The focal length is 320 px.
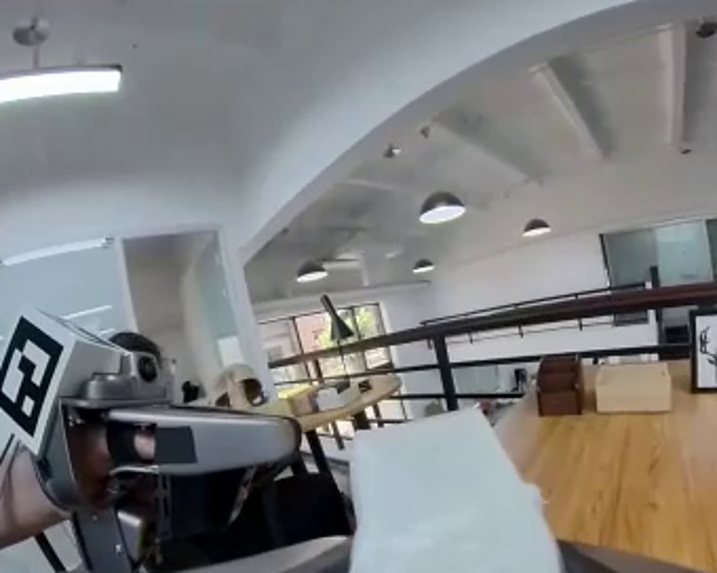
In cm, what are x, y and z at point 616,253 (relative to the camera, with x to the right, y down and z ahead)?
(540.8, -108.2, 563.6)

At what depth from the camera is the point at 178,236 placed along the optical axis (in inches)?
123.64

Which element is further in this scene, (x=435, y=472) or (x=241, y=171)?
(x=241, y=171)

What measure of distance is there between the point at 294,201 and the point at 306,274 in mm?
3148

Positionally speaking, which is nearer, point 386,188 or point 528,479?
point 528,479

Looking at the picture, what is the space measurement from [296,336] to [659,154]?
8288 mm

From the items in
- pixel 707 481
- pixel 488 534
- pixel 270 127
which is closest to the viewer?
pixel 488 534

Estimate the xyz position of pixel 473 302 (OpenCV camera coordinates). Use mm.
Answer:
(2817, 308, 7679)

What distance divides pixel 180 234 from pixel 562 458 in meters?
3.469

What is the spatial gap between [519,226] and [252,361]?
6.159 meters

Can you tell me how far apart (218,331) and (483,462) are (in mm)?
3797

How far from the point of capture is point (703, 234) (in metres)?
4.212

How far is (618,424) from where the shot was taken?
45.0cm

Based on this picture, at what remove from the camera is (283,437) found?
0.519 ft

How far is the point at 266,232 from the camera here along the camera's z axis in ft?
10.199

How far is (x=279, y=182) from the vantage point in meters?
2.780

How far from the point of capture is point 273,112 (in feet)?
9.648

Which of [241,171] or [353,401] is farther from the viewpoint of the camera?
[241,171]

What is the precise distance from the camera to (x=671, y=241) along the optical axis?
475.1 centimetres

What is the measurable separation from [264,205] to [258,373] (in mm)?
1531

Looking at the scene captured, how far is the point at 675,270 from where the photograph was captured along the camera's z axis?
4.649 m

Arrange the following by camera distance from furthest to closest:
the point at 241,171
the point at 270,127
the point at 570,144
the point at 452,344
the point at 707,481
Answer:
the point at 452,344 → the point at 570,144 → the point at 241,171 → the point at 270,127 → the point at 707,481

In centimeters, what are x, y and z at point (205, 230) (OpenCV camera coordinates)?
(-146.9, -57.6, 321.5)
